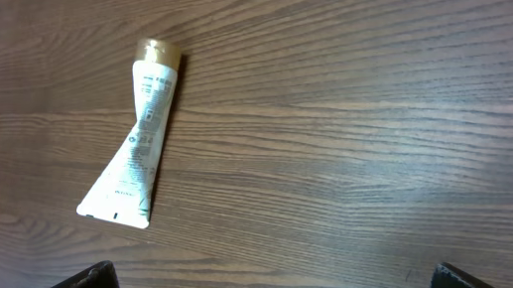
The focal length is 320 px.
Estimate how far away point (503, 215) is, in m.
0.24
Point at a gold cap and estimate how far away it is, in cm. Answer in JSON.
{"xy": [159, 52], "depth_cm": 34.1}
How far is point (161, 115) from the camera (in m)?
0.36
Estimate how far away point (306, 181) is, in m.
0.31
